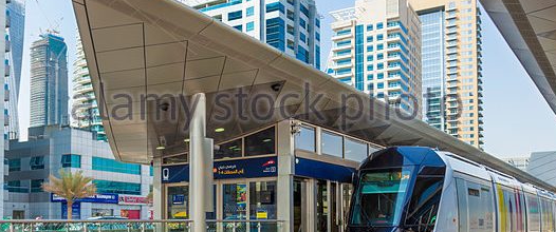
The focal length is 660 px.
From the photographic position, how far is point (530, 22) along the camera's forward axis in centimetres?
1355

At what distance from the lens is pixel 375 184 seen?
14052mm

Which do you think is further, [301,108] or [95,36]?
[301,108]

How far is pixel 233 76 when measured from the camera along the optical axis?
40.2 feet

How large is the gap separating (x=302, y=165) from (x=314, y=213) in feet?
4.40

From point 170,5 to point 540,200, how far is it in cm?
2111

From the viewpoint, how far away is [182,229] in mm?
11976

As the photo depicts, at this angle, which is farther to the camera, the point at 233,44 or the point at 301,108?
the point at 301,108

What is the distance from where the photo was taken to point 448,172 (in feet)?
45.2

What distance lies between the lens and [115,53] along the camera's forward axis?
1033 cm

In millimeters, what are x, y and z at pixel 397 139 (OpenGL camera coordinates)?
(3878, -769, -21523)

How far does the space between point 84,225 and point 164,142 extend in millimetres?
8448

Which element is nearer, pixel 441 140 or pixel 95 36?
pixel 95 36

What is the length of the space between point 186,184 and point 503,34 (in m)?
9.24

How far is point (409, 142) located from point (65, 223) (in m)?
15.7

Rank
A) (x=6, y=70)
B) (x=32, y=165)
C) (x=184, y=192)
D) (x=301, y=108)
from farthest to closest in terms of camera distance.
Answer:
(x=32, y=165), (x=6, y=70), (x=184, y=192), (x=301, y=108)

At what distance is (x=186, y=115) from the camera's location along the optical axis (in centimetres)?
1447

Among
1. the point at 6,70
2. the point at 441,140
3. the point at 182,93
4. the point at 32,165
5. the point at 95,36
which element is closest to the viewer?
the point at 95,36

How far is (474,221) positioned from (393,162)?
2548 mm

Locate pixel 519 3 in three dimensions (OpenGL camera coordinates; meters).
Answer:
(4.45, 2.07, -12.31)

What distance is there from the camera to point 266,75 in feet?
41.0

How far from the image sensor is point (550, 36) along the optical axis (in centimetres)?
1441

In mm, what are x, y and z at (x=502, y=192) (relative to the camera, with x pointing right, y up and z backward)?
(6171, -2106, -18342)
